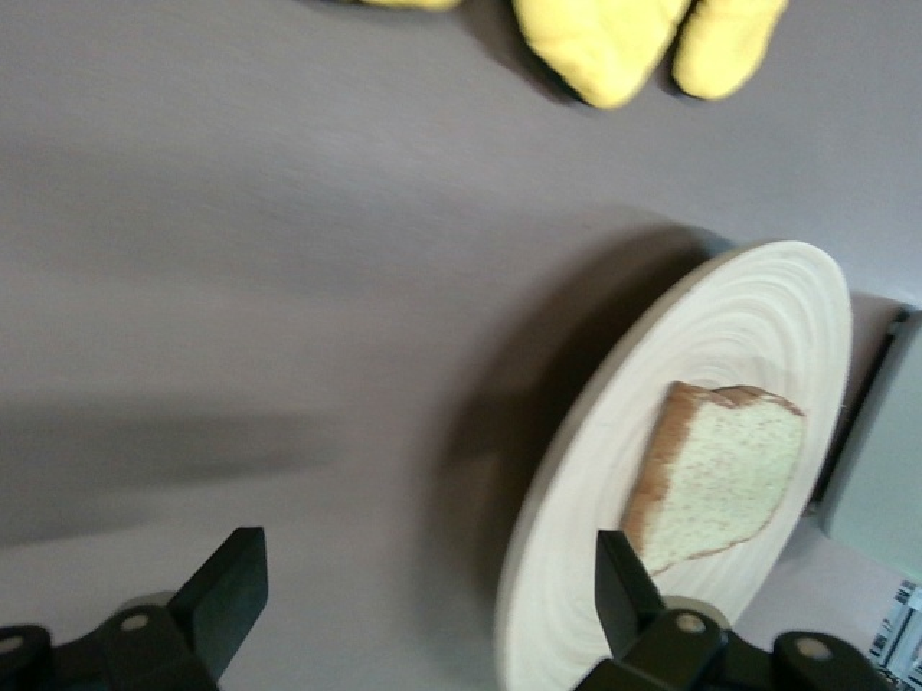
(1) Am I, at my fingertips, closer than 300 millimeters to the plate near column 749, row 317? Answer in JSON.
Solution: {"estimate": true}
